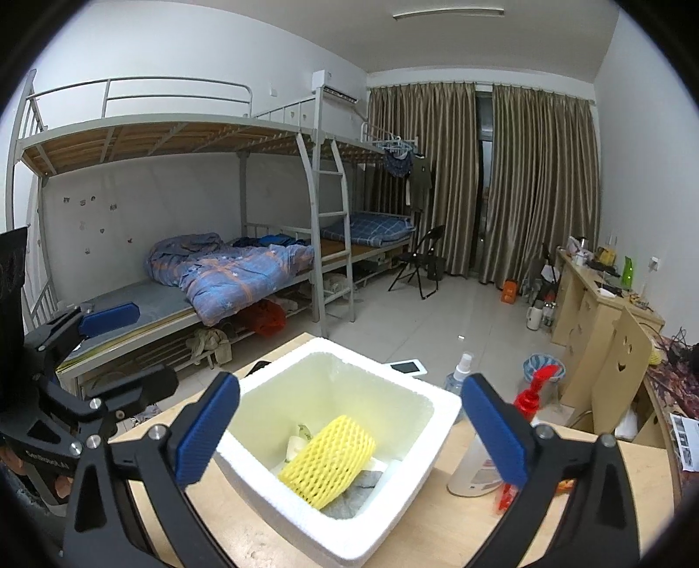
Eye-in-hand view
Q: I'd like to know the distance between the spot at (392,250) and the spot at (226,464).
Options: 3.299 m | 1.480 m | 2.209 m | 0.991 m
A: 3.299 m
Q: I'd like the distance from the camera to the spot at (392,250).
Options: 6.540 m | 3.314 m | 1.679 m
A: 3.314 m
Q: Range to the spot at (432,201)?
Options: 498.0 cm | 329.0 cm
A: 329.0 cm
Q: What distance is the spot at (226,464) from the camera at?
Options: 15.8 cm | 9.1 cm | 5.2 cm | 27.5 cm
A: 15.8 cm
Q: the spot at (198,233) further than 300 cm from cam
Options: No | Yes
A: No
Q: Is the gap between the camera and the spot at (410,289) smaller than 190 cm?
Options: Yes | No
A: No
